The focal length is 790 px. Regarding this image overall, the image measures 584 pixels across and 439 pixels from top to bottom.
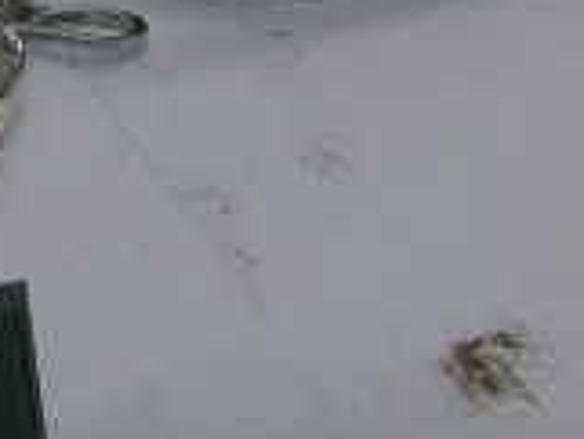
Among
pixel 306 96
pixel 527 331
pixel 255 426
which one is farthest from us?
pixel 306 96

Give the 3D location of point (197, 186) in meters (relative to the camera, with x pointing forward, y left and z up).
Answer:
(0.208, 0.024, 0.008)

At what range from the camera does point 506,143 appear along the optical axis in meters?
0.232

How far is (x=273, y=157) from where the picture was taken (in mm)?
218

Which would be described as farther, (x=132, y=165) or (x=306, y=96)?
(x=306, y=96)

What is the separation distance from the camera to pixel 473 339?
185mm

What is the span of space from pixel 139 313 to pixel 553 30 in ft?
0.586

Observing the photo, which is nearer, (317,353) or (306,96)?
(317,353)

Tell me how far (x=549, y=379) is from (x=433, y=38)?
0.418ft

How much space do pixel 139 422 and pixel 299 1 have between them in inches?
6.20

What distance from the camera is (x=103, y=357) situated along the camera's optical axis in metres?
0.172

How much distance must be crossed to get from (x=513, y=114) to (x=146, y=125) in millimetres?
110

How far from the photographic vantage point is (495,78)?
9.92 inches

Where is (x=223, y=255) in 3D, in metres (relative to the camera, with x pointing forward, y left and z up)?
(0.194, 0.017, -0.009)

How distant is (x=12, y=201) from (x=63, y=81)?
0.046 m

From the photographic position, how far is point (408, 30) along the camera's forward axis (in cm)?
26.3

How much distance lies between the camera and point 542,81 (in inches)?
9.96

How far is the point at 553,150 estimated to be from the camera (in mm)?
232

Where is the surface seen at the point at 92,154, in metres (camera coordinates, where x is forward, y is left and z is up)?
(0.211, 0.052, 0.017)

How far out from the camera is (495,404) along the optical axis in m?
0.174

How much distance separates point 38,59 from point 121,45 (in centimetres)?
2.4

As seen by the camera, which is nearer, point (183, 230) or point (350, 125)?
point (183, 230)

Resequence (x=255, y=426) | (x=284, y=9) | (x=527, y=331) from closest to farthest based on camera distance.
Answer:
(x=255, y=426)
(x=527, y=331)
(x=284, y=9)
